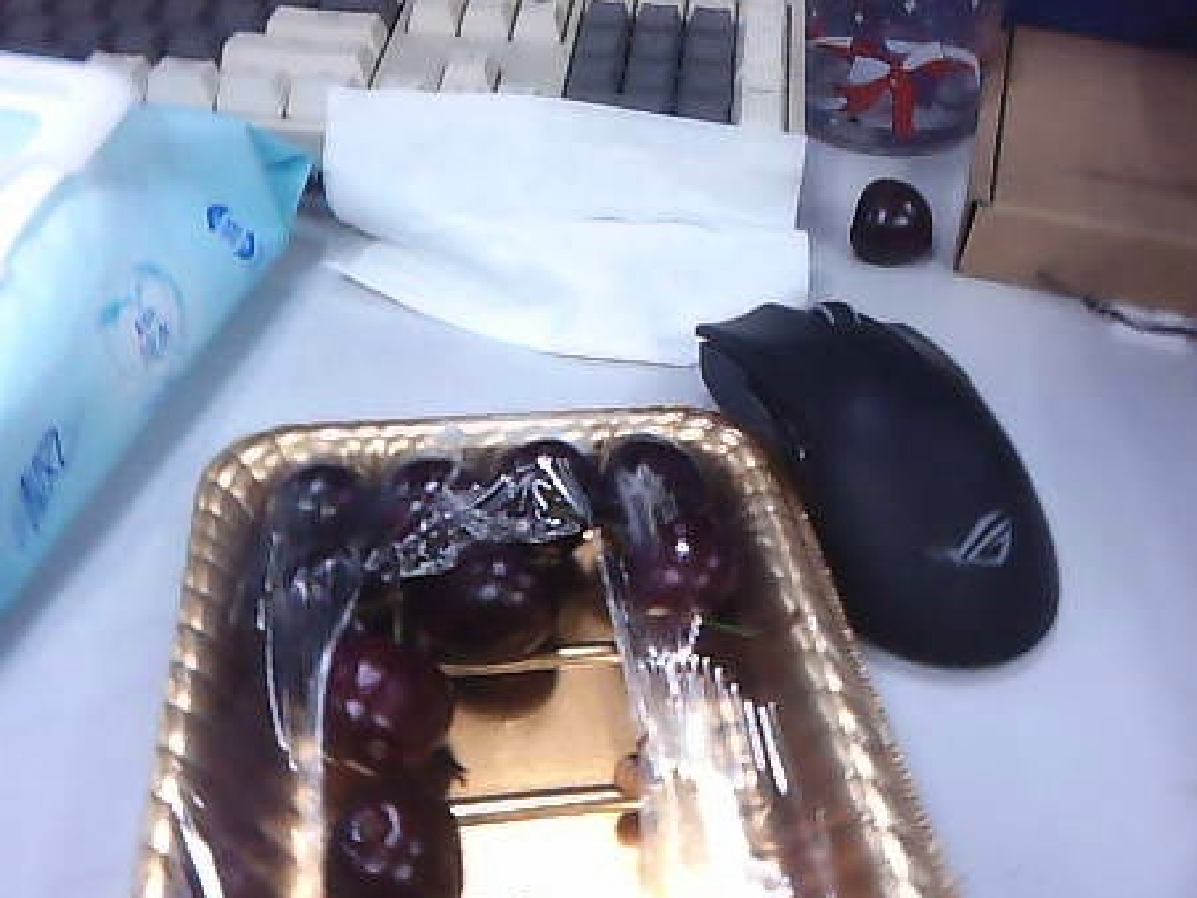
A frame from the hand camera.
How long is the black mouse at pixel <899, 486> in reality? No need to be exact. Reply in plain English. In real life, the black mouse at pixel <899, 486> is about 11 cm long.
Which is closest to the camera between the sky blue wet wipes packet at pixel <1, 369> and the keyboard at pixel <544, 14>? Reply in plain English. Depth-wise, of the sky blue wet wipes packet at pixel <1, 369> and the keyboard at pixel <544, 14>, the nearer is the sky blue wet wipes packet.
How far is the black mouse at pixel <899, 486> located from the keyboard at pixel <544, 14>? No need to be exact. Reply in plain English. The straight-line distance between the black mouse at pixel <899, 486> and the keyboard at pixel <544, 14> is 25 cm.
